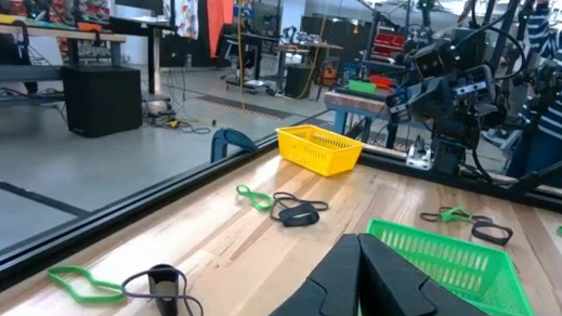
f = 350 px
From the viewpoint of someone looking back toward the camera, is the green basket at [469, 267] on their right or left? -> left
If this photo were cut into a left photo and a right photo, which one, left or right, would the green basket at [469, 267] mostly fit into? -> right
